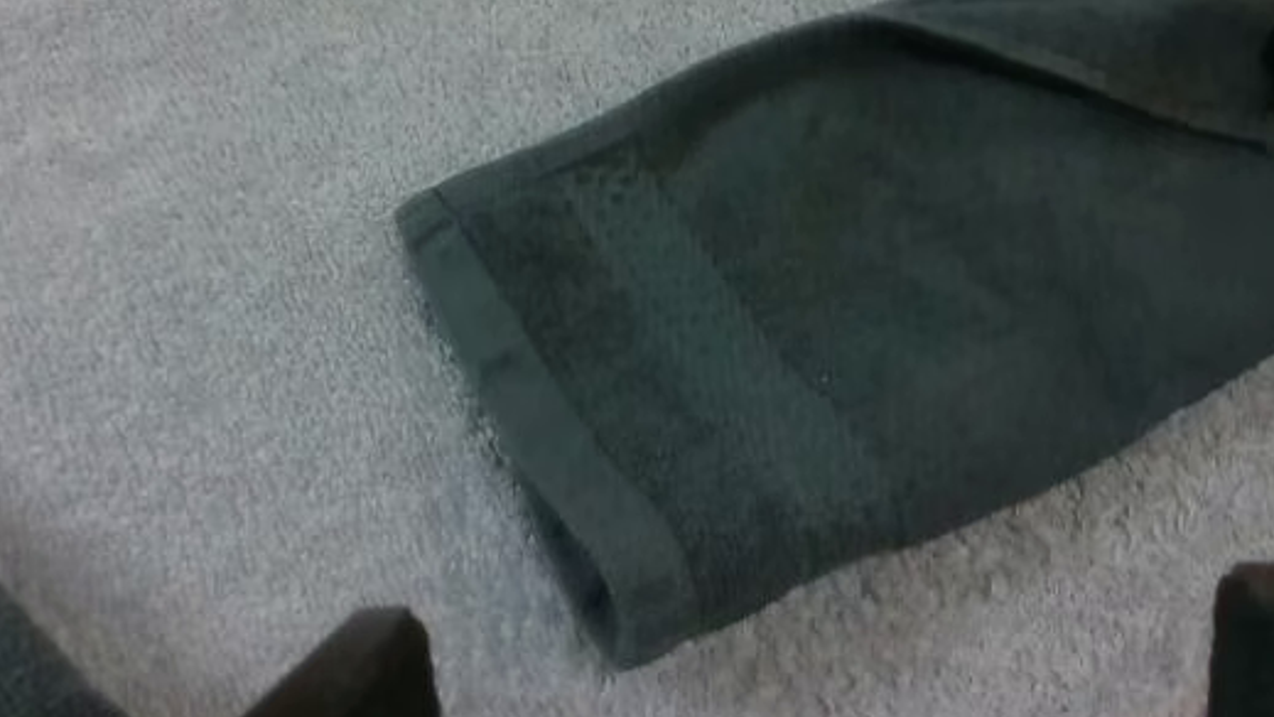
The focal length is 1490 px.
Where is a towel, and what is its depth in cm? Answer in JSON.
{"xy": [914, 320], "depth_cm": 40.2}
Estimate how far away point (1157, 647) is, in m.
0.377
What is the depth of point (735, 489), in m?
0.369
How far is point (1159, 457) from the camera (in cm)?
40.1
